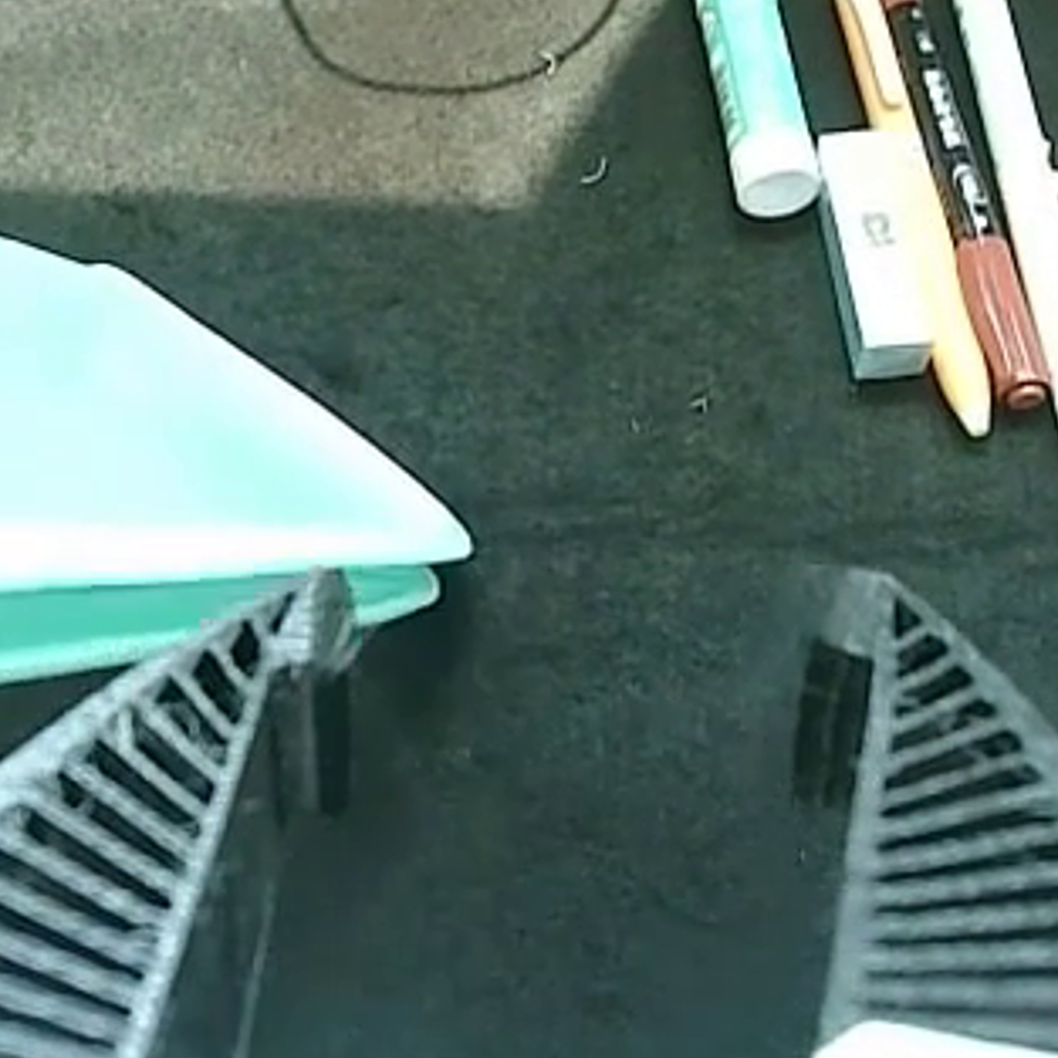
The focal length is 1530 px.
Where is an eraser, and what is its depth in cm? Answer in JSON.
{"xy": [863, 163], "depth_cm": 36.0}
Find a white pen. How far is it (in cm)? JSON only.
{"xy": [1029, 180], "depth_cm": 35.2}
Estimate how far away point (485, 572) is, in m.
0.342
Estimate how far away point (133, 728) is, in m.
0.111
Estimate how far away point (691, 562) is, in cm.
33.7
